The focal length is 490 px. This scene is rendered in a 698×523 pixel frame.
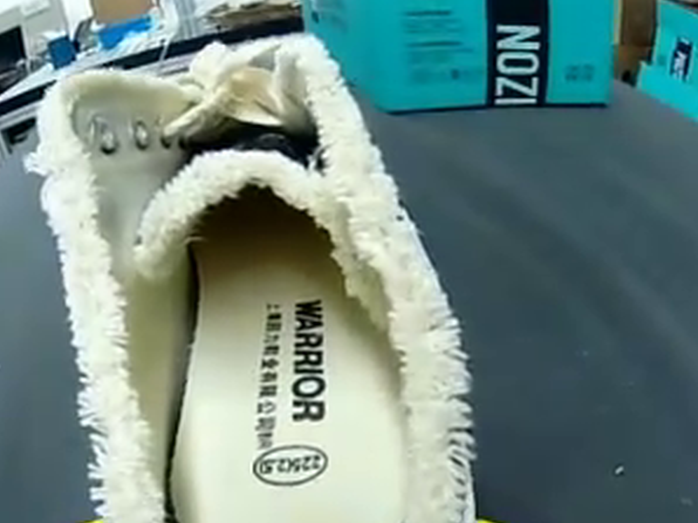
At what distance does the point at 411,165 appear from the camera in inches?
11.42

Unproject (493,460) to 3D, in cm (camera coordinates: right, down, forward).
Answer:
(4.2, 5.4, 12.7)

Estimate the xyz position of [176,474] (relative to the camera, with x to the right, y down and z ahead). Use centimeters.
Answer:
(-3.8, 4.7, 9.7)

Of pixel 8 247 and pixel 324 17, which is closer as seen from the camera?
pixel 8 247

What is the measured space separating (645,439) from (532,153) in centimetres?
21.9

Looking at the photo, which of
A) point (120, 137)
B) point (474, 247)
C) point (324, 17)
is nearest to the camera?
point (120, 137)

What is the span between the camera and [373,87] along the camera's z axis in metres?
0.380

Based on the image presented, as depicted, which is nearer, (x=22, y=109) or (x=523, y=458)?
(x=523, y=458)

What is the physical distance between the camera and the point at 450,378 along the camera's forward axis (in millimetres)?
81

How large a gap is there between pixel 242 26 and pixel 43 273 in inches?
44.84

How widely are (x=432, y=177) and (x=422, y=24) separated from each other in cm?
14.2

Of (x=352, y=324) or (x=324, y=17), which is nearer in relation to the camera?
(x=352, y=324)

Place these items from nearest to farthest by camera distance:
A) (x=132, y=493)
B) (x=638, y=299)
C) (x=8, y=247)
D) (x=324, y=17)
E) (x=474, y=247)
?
(x=132, y=493)
(x=638, y=299)
(x=474, y=247)
(x=8, y=247)
(x=324, y=17)

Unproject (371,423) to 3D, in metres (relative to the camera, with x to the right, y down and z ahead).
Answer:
(0.006, 0.036, 0.107)

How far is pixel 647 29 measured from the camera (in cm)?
156.0

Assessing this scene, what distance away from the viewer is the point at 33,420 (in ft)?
0.475

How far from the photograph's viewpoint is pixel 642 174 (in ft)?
0.929

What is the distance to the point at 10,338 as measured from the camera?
18.4cm

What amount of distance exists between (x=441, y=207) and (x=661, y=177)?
0.174m

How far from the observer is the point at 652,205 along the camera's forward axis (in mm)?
249

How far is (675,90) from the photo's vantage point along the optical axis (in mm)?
1249

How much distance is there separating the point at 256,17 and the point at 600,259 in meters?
1.232

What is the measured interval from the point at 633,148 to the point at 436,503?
1.141 feet
